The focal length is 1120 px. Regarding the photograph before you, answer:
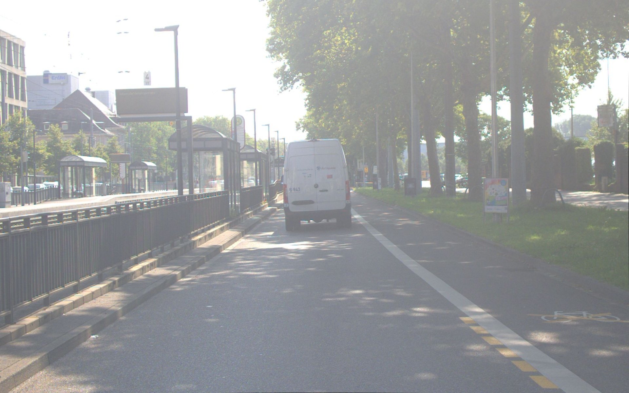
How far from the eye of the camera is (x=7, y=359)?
28.7 feet

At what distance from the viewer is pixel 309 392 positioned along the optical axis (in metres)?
8.02

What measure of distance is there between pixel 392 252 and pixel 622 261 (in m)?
6.76

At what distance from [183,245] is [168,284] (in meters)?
6.50

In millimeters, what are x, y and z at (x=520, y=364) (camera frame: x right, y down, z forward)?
(1703, 1399, 9176)

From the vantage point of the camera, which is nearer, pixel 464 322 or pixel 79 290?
pixel 464 322

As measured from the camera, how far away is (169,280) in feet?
52.5

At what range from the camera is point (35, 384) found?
824cm

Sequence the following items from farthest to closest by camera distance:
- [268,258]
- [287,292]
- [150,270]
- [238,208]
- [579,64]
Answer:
[579,64] > [238,208] > [268,258] > [150,270] > [287,292]

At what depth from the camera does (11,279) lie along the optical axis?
10.0m

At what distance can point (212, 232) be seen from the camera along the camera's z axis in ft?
89.2

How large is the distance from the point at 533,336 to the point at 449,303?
2.94 m

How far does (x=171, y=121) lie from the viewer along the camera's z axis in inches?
1040

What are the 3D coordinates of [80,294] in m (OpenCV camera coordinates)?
(-2.68, 1.17, 12.97)

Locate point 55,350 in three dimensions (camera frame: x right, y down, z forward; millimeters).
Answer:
(-2116, 1294, 9229)

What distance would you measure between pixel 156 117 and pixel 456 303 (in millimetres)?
14250

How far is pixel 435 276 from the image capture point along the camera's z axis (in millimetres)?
16895

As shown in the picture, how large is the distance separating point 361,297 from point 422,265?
5065 mm

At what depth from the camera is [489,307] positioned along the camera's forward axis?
13.2m

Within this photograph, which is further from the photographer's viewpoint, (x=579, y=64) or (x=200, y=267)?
(x=579, y=64)

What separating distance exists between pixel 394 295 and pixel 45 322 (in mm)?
5315

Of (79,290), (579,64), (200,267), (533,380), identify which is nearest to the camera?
(533,380)

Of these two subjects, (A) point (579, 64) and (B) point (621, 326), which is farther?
(A) point (579, 64)
